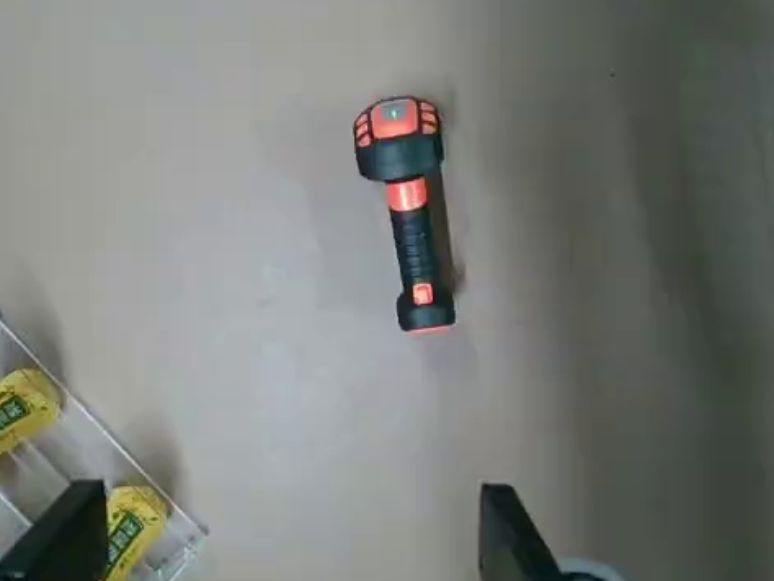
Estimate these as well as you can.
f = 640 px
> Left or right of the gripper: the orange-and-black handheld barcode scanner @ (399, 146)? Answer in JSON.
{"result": "right"}
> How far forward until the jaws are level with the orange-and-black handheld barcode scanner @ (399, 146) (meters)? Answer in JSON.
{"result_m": 0.362}
